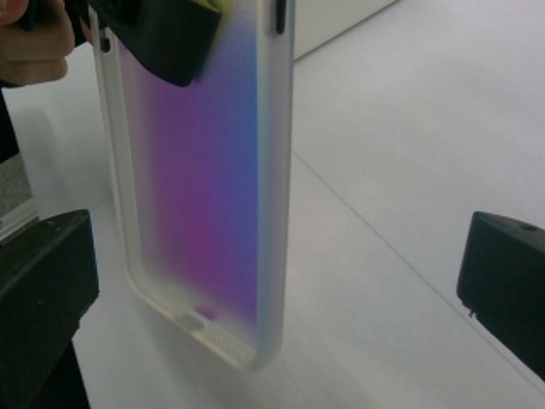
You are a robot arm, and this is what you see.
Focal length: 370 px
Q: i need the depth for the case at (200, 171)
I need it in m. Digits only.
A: 0.115
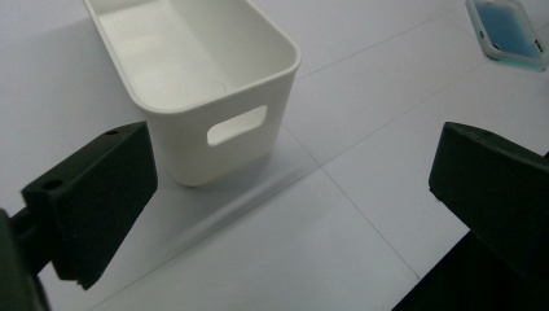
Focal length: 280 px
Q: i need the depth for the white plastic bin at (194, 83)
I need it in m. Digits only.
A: 0.271
